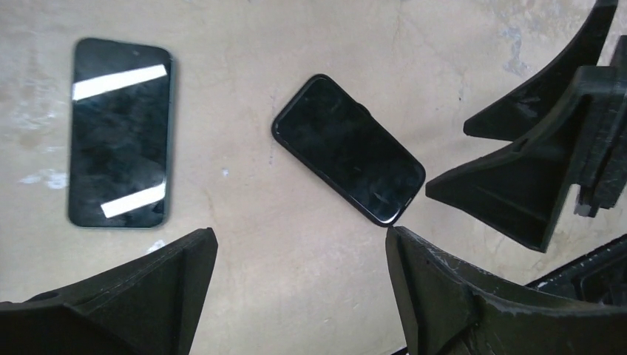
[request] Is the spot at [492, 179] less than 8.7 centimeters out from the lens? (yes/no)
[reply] No
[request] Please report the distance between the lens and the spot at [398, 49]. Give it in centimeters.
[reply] 31.9 centimeters
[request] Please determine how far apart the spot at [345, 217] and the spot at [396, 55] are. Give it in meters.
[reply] 0.170 meters
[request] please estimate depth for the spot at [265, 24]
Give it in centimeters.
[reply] 28.4 centimeters
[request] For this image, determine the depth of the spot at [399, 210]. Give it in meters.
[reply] 0.309 meters
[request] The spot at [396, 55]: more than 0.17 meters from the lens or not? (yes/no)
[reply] Yes
